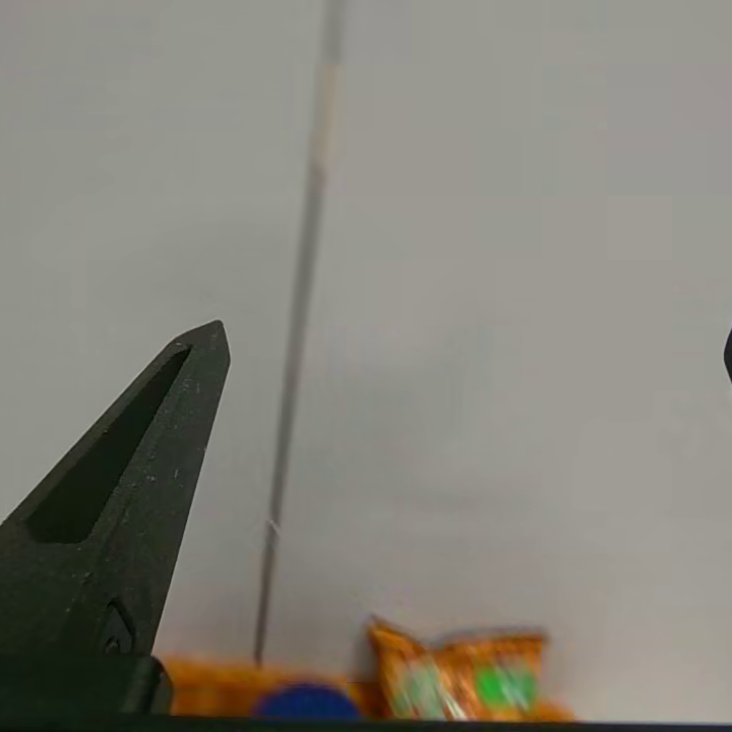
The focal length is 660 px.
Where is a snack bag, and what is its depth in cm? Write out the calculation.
Pixel: (464, 679)
Edge pixels: (378, 668), (536, 680)
Size in the image = √((536 - 378)² + (680 - 668)²) = 158 px
Real size ≈ 8.6 cm
Depth = focal length · real size / size in the image = 660 · 8.6 / 158 = 35.9 cm
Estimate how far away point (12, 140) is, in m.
0.258
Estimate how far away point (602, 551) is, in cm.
35.2
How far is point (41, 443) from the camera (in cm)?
31.5
